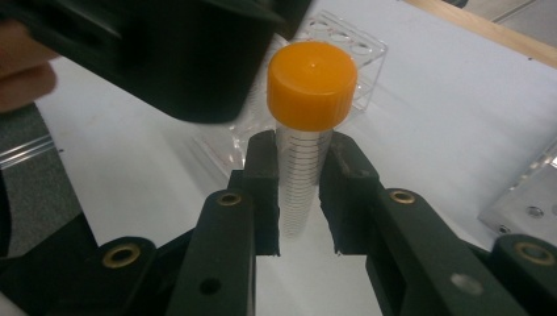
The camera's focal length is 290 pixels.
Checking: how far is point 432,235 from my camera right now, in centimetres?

I'd say 6 centimetres.

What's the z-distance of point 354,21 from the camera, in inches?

The camera is 16 inches from point 354,21.

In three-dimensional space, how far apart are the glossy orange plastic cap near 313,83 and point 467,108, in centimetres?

~31 centimetres

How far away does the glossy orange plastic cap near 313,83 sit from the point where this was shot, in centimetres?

I'd say 6 centimetres.

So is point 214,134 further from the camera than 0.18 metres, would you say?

Yep

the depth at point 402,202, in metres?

It's roughly 0.07 metres from the lens.

